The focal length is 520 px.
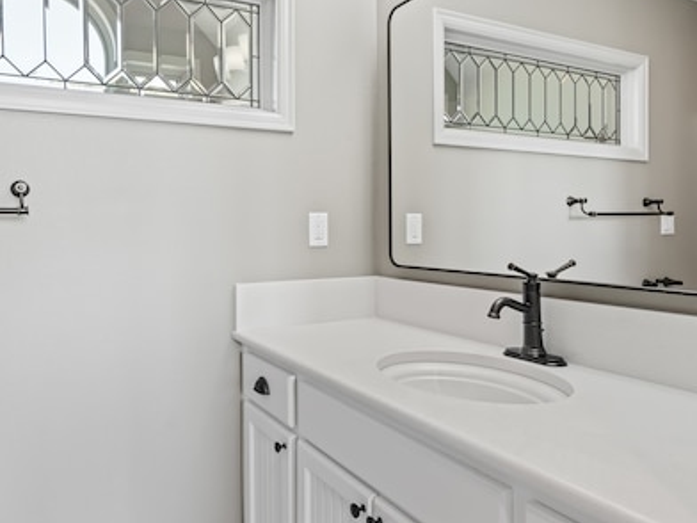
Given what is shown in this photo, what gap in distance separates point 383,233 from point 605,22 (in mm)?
1012

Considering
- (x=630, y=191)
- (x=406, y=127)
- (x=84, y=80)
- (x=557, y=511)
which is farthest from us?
(x=406, y=127)

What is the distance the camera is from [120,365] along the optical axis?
1598mm

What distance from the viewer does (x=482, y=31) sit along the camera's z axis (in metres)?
1.61

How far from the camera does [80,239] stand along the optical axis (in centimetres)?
150

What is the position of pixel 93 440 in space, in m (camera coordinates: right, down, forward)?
(-0.78, 0.54, 1.58)

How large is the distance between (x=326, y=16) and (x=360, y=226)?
0.80 m

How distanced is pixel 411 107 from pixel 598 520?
1444mm

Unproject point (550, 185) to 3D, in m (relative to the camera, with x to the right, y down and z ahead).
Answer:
(0.54, -0.21, 1.47)

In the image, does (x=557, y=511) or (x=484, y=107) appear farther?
(x=484, y=107)

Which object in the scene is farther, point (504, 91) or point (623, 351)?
point (504, 91)

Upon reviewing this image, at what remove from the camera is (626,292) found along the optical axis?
1.31 meters

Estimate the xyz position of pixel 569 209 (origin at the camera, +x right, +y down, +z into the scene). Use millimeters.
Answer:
(567, -142, 1419)

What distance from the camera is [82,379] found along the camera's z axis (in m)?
1.55

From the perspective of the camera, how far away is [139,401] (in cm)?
164

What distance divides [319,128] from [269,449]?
1106 mm

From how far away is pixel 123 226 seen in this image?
1.57m

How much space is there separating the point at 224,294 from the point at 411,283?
65 centimetres

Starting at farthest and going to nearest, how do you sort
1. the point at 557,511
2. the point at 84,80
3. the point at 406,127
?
the point at 406,127, the point at 84,80, the point at 557,511

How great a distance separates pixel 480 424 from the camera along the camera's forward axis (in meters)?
0.96

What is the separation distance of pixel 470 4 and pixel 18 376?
1.75 meters

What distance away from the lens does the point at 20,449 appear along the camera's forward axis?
147 cm

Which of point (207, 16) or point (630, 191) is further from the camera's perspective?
point (207, 16)
